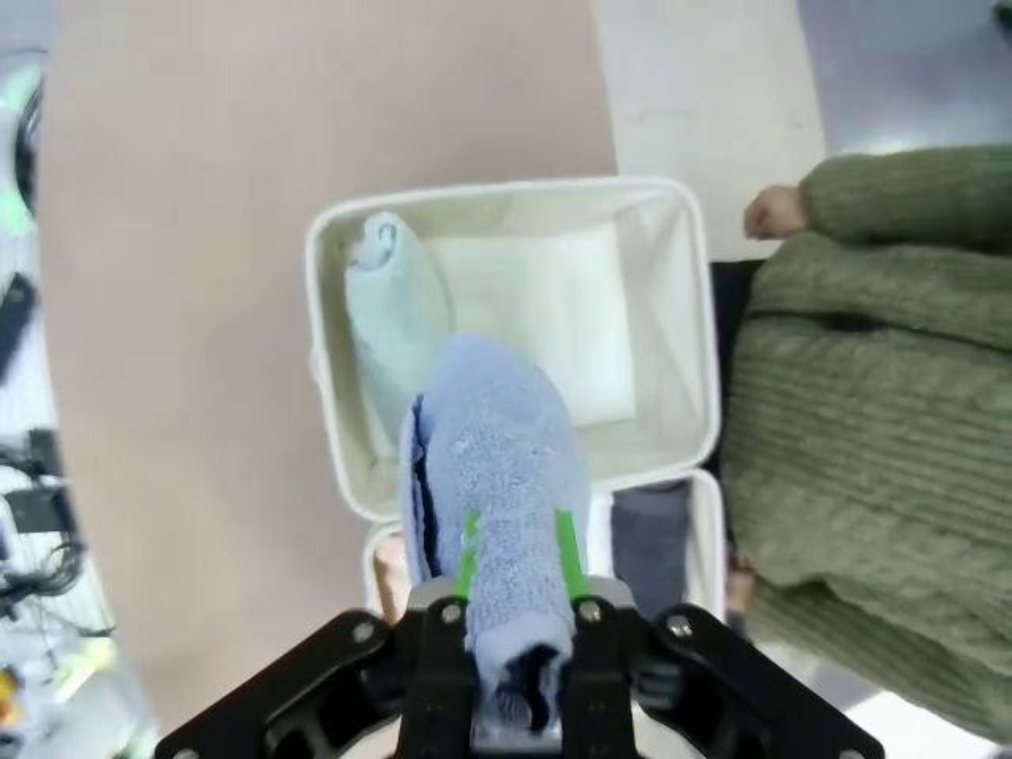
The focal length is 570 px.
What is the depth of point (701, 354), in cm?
42.9
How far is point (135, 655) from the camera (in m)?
0.507
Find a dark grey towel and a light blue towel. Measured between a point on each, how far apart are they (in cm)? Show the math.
Dark grey towel: pixel (652, 525), depth: about 47.9 cm
Light blue towel: pixel (396, 296), depth: about 33.4 cm
Difference across the image: about 25.8 cm
Depth difference = 47.9 - 33.4 = 14.5 cm
Distance = sqrt(difference across the image^2 + depth difference^2) = sqrt(25.8^2 + 14.5^2) = 29.6 cm
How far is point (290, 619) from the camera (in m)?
0.530
